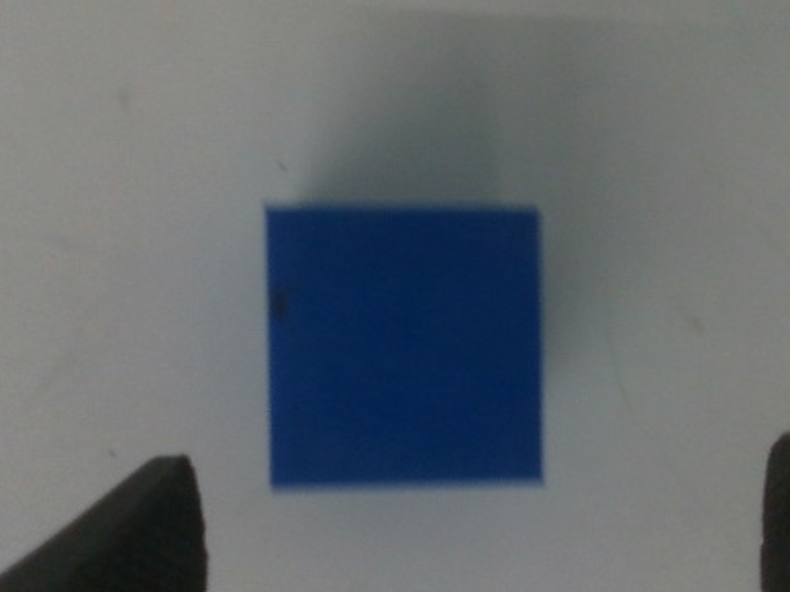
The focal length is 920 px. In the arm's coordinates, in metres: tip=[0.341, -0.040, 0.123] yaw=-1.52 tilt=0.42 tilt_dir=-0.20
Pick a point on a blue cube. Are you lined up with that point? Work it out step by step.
Blue cube: pixel (405, 282)
Going straight down, the gripper lands at: (464, 451)
Offset right in the picture ≈ -0.009 m
Offset up in the picture ≈ 0.032 m
Picture right, in the arm's axes = (cos(yaw), sin(yaw)) = (cos(-1.52), sin(-1.52)) = (0.051, -0.999)
Picture up, in the arm's axes = (-sin(yaw), cos(yaw)) = (0.999, 0.051)
Move = offset right * picture right + offset up * picture up = -0.009 * (0.051, -0.999) + 0.032 * (0.999, 0.051) = (0.032, 0.011) m
New position = tip + move = (0.341, -0.040) + (0.032, 0.011) = (0.373, -0.029) m
Length of the move = sqrt(0.032^2 + 0.011^2) = 0.034 m
Lined up (within 0.02 m)? 0.034 >= 0.02, so no
